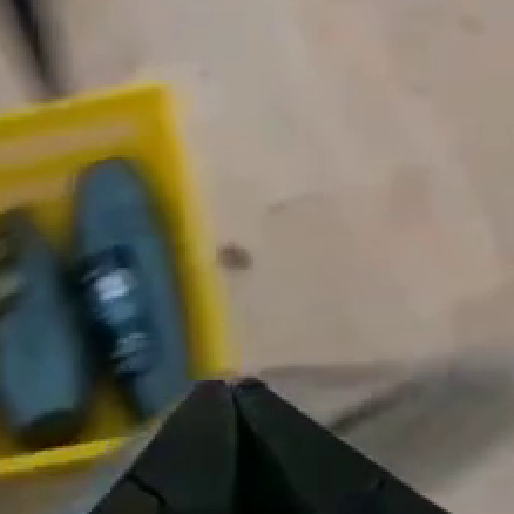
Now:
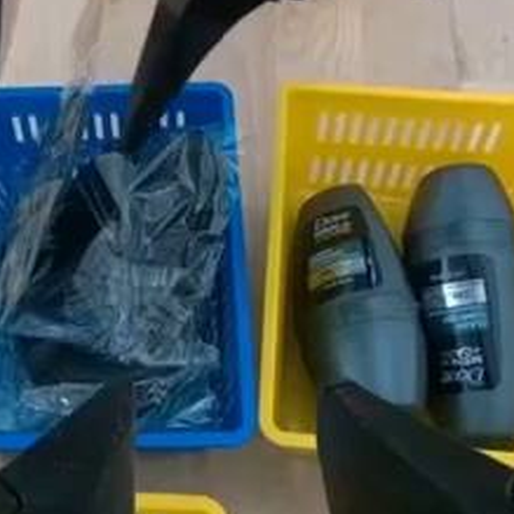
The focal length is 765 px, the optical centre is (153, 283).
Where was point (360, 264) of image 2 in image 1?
[13, 284]
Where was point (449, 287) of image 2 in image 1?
[100, 283]
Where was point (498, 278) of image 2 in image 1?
[144, 261]
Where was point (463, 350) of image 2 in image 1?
[129, 339]
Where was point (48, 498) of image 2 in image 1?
on the gripper
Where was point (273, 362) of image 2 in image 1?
out of view
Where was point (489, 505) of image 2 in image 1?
on the gripper
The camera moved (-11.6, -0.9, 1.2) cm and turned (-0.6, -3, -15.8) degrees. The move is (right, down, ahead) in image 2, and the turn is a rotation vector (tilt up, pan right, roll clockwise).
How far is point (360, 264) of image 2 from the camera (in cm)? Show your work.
In image 1: (13, 284)
Lens distortion: small
Corrected for the turn = (13, 284) rotated by (0.6, 3, 15.8) degrees = (60, 244)
Disparity in x = 60 - 360 = -300 px
Pixels from centre = 60 - 153 = -93 px
Depth = (focal length * move right - pixels from centre * move ahead) / disparity = (765 * (-11.6) - (-93) * 1.2) / (-300) = (-8874 - (-111.6)) / (-300) = -8762.4 / (-300) = 29.2 cm
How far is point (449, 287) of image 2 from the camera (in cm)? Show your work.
In image 1: (100, 283)
Lens distortion: small
Corrected for the turn = (100, 283) rotated by (0.6, 3, 15.8) degrees = (143, 266)
Disparity in x = 143 - 449 = -306 px
Pixels from centre = 143 - 153 = -10 px
Depth = (focal length * move right - pixels from centre * move ahead) / disparity = (765 * (-11.6) - (-10) * 1.2) / (-306) = (-8874 - (-12)) / (-306) = -8862 / (-306) = 29.0 cm
